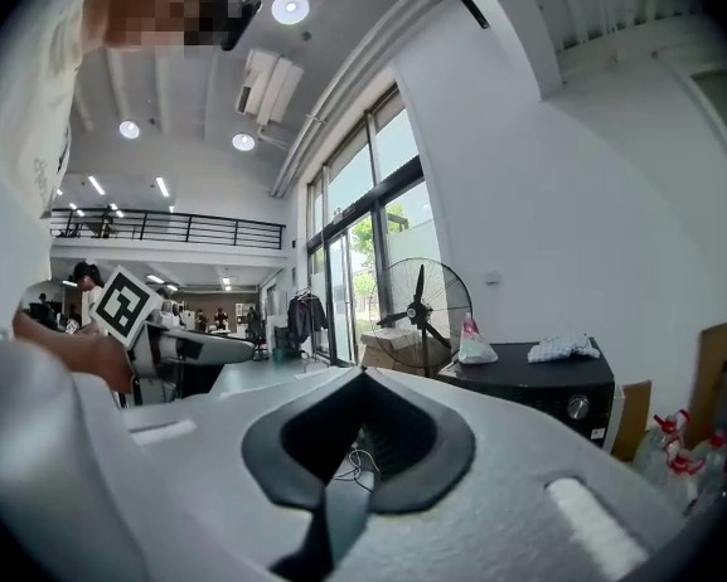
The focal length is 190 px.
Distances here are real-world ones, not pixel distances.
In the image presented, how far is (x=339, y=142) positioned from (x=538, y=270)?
12.675ft

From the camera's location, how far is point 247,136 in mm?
2793

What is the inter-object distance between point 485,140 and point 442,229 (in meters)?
0.767

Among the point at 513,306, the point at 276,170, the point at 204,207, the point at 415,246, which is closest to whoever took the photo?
the point at 513,306

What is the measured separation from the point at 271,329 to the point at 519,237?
5.044 m

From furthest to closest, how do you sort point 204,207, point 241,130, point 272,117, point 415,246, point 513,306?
point 204,207 > point 241,130 > point 272,117 > point 415,246 > point 513,306

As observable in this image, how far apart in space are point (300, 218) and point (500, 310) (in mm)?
4294

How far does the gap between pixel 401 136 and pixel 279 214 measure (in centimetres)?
387.5

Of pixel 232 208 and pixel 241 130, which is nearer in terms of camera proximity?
pixel 241 130

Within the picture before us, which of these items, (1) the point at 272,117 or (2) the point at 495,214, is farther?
(1) the point at 272,117

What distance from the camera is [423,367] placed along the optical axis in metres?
1.266

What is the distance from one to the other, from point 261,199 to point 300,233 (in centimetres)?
164.5

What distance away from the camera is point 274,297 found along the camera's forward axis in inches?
186.94

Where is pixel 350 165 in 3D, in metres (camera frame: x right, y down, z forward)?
(-0.224, -2.142, 2.876)

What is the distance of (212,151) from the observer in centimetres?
329.4

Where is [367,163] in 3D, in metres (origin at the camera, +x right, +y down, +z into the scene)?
(0.052, -1.920, 2.516)

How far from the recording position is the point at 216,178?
3.521 metres

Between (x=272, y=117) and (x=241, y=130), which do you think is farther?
(x=241, y=130)

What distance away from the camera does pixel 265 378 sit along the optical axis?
2889mm

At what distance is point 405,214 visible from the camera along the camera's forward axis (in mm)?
2067

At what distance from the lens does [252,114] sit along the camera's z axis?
257.1 centimetres

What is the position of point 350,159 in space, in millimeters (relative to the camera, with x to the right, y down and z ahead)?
(-228, -2280, 2877)

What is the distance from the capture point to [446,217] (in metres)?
1.352
